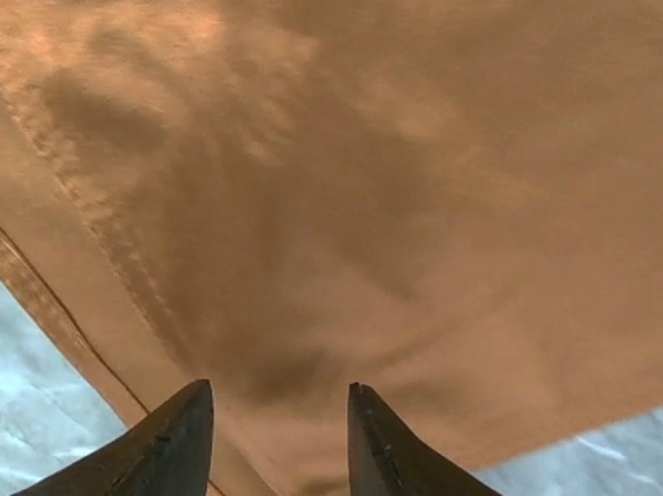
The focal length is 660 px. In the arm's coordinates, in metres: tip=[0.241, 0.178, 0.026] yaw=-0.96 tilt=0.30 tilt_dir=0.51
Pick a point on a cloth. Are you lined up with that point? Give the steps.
Cloth: pixel (485, 171)
Where the gripper would land: (277, 359)
Offset right in the image ~ 0.043 m
Offset up in the image ~ 0.048 m
Image right, in the arm's axes = (cos(yaw), sin(yaw)) = (cos(-0.96), sin(-0.96)) = (0.574, -0.819)
Image up, in the arm's axes = (-sin(yaw), cos(yaw)) = (0.819, 0.574)
Move = offset right * image right + offset up * image up = 0.043 * (0.574, -0.819) + 0.048 * (0.819, 0.574) = (0.064, -0.008) m
Goal = tip + move = (0.241, 0.178) + (0.064, -0.008) = (0.305, 0.170) m
Distance to move = sqrt(0.064**2 + (-0.008)**2) = 0.064 m
Lined up (within 0.02 m)? 0.064 >= 0.02, so no
